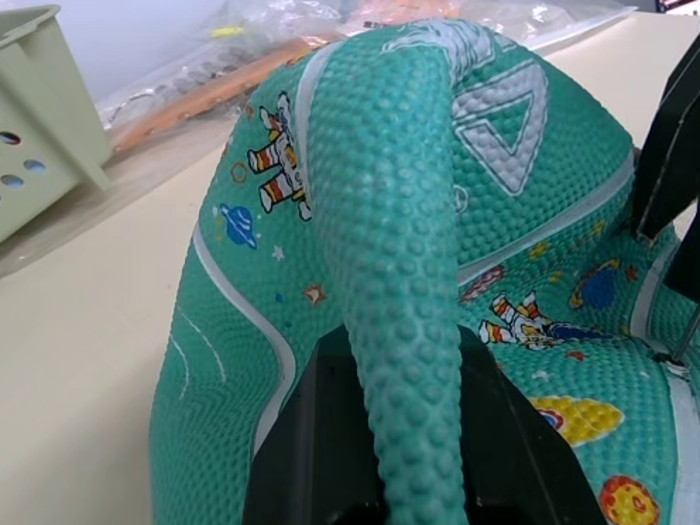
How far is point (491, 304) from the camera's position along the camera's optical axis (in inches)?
4.64

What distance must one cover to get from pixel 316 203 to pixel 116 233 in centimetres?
32.7

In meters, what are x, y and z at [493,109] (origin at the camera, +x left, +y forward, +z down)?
(-0.025, 0.100, -0.027)

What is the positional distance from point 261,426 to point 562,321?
0.248ft

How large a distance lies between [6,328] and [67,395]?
0.081 metres

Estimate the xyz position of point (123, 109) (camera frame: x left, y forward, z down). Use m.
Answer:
(0.209, 0.508, -0.141)

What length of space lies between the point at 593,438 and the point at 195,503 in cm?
7.1

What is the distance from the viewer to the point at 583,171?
0.391 feet

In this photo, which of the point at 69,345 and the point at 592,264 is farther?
the point at 69,345

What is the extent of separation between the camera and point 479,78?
0.097 meters

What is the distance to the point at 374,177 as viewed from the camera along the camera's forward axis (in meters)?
0.066

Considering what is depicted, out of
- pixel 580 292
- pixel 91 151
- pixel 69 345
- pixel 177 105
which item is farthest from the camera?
pixel 177 105

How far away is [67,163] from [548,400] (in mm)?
370

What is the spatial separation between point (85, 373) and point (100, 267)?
0.299 feet

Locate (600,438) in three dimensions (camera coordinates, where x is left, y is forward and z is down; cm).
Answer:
(-4.2, 9.1, 2.9)

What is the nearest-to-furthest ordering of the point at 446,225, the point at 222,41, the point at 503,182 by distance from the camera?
the point at 446,225 < the point at 503,182 < the point at 222,41

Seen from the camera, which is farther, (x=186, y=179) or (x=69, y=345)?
(x=186, y=179)

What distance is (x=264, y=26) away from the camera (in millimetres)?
571

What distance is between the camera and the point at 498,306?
0.119 meters

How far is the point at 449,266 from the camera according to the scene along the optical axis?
0.212ft

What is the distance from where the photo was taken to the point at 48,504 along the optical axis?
0.679 feet

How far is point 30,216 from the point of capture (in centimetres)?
35.4
